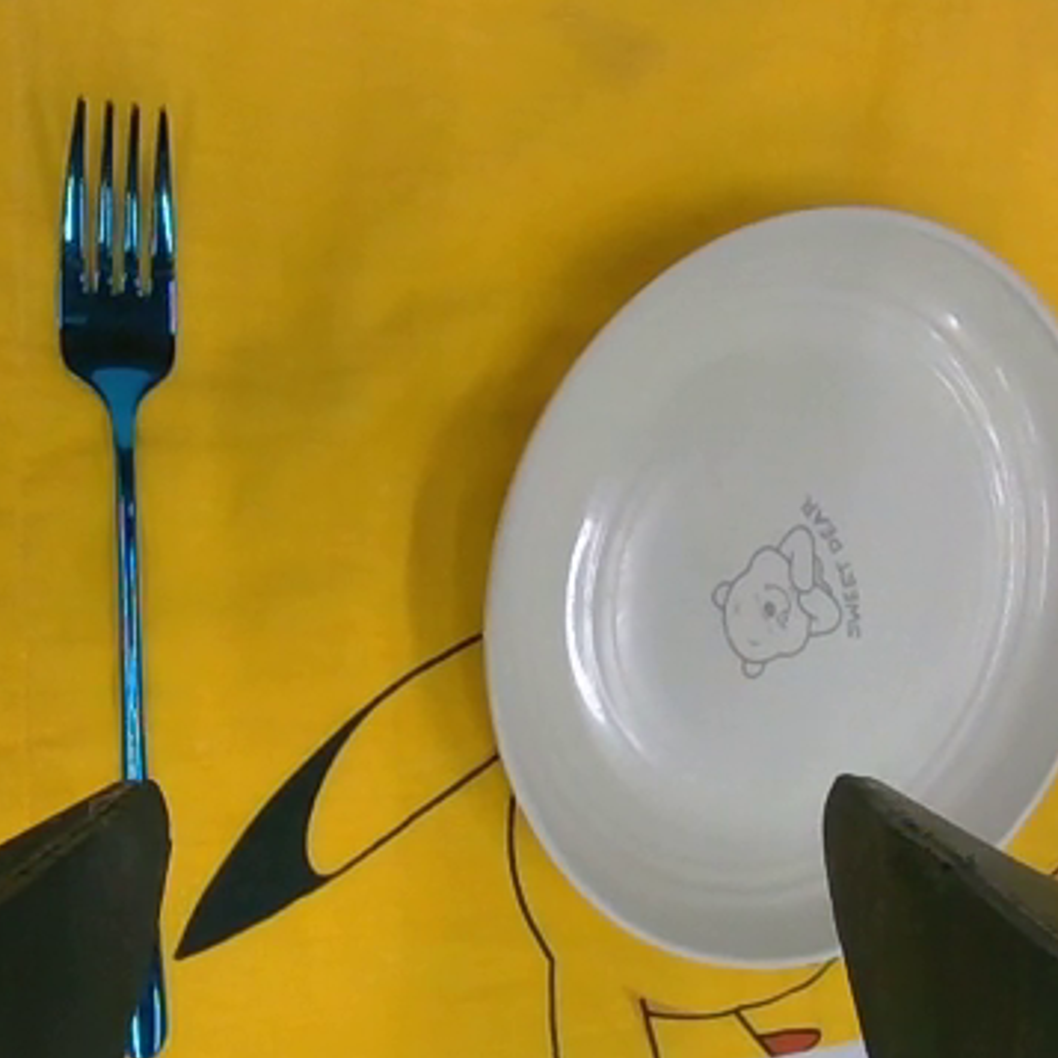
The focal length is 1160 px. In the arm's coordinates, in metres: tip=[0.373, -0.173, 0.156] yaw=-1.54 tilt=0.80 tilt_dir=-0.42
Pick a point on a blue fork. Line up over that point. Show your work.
Blue fork: at (117, 297)
Spot straight below the gripper: (264, 655)
Error right in the image ≈ -0.029 m
Error up in the image ≈ 0.079 m
Image right, in the arm's axes = (cos(yaw), sin(yaw)) = (cos(-1.54), sin(-1.54)) = (0.031, -1.000)
Image up, in the arm's axes = (-sin(yaw), cos(yaw)) = (1.000, 0.031)
Move = error right × image right + error up × image up = -0.029 × (0.031, -1.000) + 0.079 × (1.000, 0.031) = (0.078, 0.031) m
Goal = tip + move = (0.373, -0.173) + (0.078, 0.031) = (0.451, -0.142) m
Length of the move = √(0.078² + 0.031²) = 0.084 m
Lined up already (within 0.02 m)? 0.084 ≥ 0.02, so no
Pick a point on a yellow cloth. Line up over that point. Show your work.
Yellow cloth: at (446, 155)
Spot straight below the gripper: (264, 655)
Error right in the image ≈ 0.045 m
Error up in the image ≈ 0.114 m
Image right, in the arm's axes = (cos(yaw), sin(yaw)) = (cos(-1.54), sin(-1.54)) = (0.031, -1.000)
Image up, in the arm's axes = (-sin(yaw), cos(yaw)) = (1.000, 0.031)
Move = error right × image right + error up × image up = 0.045 × (0.031, -1.000) + 0.114 × (1.000, 0.031) = (0.115, -0.041) m
Goal = tip + move = (0.373, -0.173) + (0.115, -0.041) = (0.488, -0.214) m
Length of the move = √(0.115² + (-0.041)²) = 0.122 m
Lined up already (within 0.02 m)? 0.122 ≥ 0.02, so no
